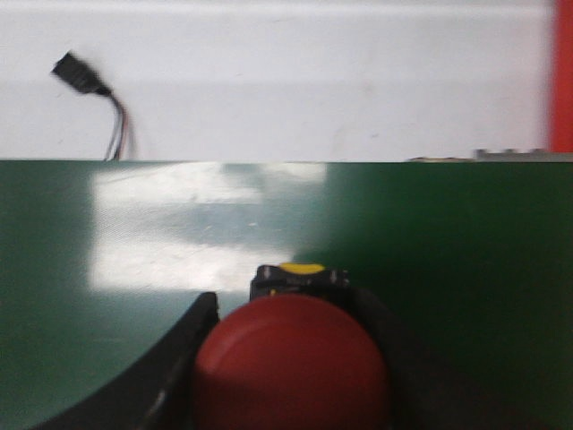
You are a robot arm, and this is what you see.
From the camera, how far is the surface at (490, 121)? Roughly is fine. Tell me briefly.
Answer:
30 cm or so.
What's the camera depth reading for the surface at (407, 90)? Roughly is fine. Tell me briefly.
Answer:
The camera is 31 cm from the surface at (407, 90).
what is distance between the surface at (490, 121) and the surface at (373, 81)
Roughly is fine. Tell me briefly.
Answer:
Around 8 cm, point to point.
